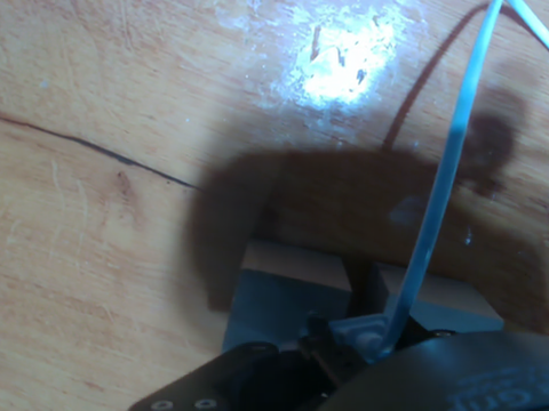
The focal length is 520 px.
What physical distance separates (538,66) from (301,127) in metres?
0.12

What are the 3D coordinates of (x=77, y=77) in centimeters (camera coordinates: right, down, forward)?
(-9.9, -6.4, 25.9)

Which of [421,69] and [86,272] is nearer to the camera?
[421,69]

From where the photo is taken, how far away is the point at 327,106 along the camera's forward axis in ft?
0.84

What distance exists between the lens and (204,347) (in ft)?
0.93

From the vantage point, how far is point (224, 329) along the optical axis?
280 millimetres

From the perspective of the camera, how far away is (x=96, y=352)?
0.29 meters

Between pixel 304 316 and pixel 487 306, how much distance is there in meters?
0.08

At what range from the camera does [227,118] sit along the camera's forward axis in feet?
0.85

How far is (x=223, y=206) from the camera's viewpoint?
268 millimetres

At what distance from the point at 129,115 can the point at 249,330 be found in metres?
0.12

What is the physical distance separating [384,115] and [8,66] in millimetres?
189

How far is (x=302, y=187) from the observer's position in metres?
0.26

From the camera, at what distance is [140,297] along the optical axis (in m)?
0.28

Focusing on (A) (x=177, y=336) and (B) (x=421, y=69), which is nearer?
(B) (x=421, y=69)

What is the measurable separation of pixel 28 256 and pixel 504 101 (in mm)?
257

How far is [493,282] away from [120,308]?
19.8 centimetres

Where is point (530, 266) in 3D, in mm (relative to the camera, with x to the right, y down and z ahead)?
(131, 31, 266)

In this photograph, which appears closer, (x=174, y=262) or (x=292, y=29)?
(x=292, y=29)

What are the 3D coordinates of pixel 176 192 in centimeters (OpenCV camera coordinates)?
(-5.1, -0.7, 26.8)

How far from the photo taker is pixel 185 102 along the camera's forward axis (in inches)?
10.19
